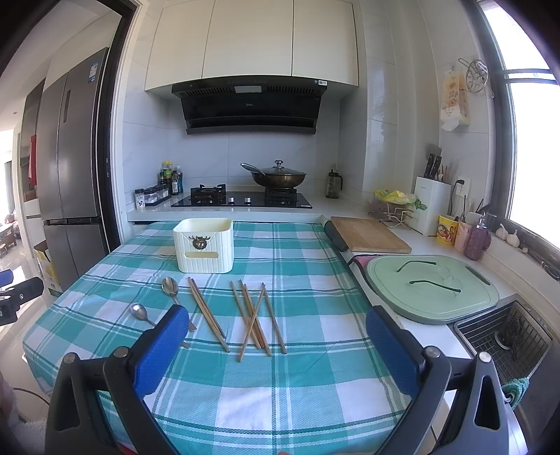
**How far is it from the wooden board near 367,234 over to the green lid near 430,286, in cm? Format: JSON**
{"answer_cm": 33.1}

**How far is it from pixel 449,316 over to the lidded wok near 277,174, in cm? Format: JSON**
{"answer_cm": 99.4}

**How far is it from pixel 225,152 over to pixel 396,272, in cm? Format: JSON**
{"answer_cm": 135.6}

